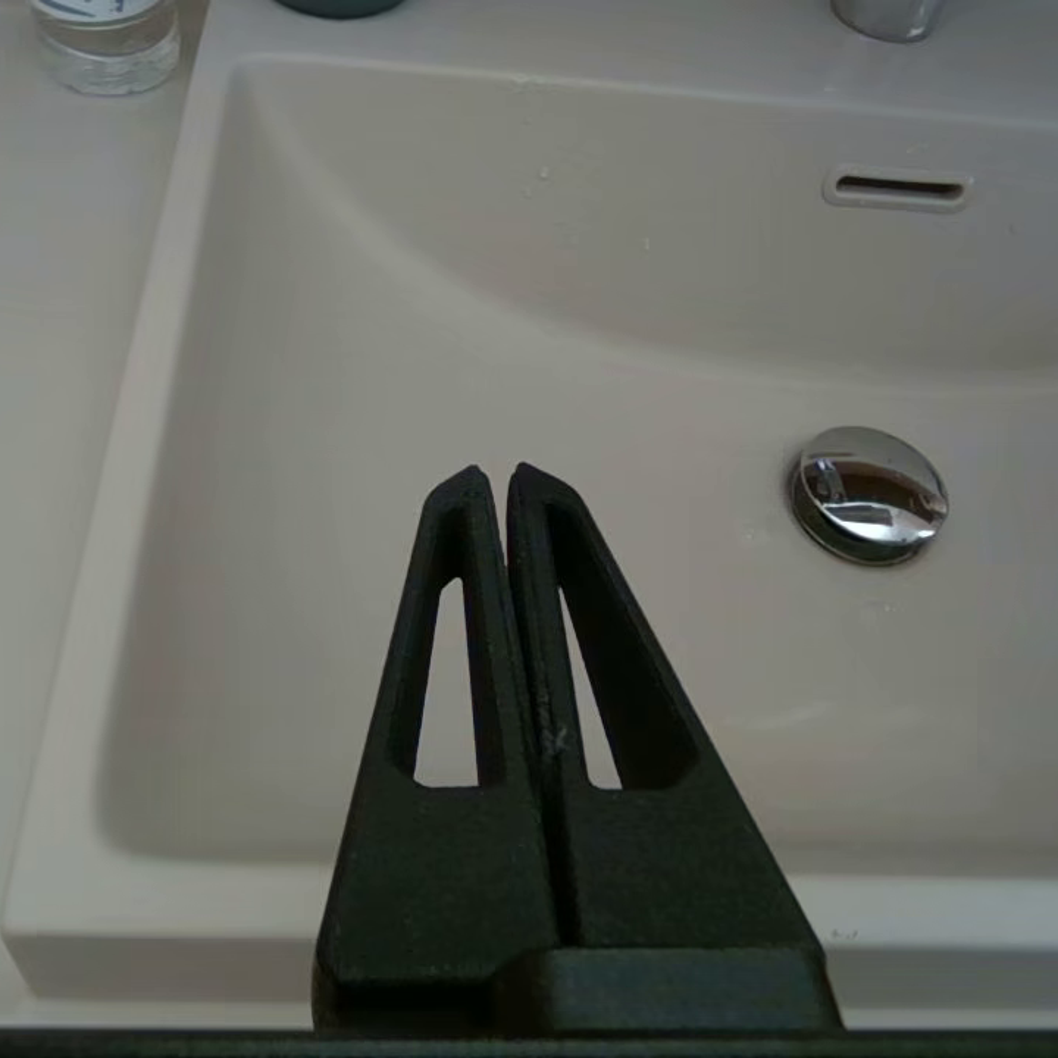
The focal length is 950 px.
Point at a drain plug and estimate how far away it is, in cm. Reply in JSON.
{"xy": [866, 491], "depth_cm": 43.1}
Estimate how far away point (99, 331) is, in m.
0.376
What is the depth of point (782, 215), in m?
0.437
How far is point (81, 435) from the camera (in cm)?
34.6
